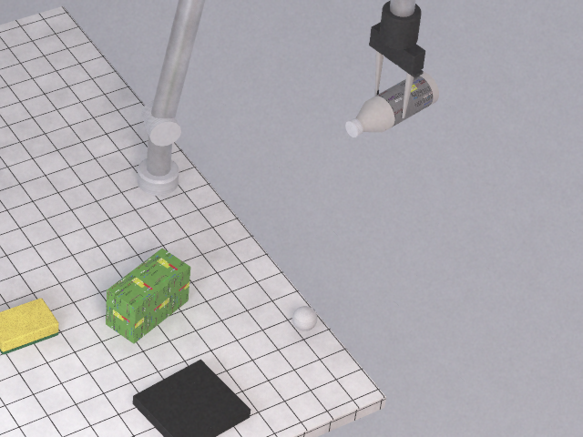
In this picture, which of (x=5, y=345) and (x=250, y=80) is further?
(x=250, y=80)

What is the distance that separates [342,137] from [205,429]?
1.955m

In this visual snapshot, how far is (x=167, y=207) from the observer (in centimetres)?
329.2

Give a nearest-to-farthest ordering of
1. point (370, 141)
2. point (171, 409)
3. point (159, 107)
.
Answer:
1. point (171, 409)
2. point (159, 107)
3. point (370, 141)

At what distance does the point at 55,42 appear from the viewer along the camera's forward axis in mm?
3578

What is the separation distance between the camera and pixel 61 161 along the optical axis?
3.349m

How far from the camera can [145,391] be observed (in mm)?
2967

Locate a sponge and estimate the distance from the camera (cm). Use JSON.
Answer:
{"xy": [26, 326], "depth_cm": 303.1}

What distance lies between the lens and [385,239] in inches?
179.00

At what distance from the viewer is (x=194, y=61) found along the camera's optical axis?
4.951 m

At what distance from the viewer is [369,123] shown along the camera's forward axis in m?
3.329

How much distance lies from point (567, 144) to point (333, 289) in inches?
31.82

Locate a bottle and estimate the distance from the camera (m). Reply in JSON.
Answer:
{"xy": [393, 105], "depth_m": 3.343}

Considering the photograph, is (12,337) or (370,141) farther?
(370,141)

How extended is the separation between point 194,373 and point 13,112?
0.691 m

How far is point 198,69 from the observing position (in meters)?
4.930

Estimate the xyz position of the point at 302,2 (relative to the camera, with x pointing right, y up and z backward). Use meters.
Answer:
(0.030, 0.571, -5.168)

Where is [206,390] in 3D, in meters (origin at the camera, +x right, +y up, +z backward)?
(-0.130, -0.262, -2.980)

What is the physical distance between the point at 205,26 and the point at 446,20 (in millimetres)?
643
